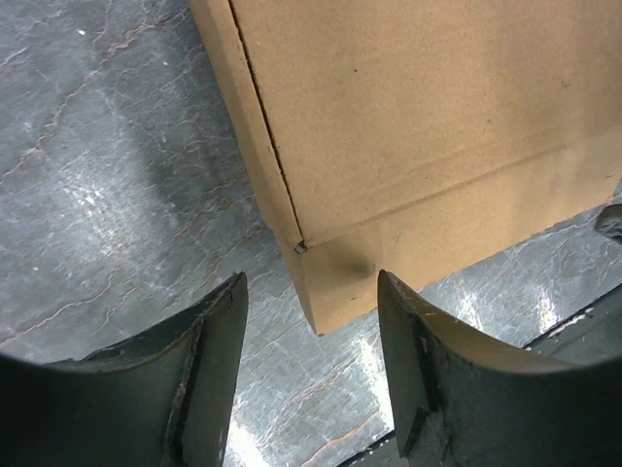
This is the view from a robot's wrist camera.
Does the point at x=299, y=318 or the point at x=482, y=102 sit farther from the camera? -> The point at x=299, y=318.
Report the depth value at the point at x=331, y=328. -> 16.2 centimeters.
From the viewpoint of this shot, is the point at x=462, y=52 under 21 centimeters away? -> Yes.
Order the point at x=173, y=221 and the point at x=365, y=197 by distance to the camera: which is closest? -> The point at x=365, y=197.
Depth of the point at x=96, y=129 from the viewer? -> 14.6 centimeters.
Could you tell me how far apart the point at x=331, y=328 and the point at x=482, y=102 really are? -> 10.7 centimeters.
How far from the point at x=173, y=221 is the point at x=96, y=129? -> 4.6 centimeters.
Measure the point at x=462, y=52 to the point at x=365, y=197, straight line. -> 6.2 centimeters.
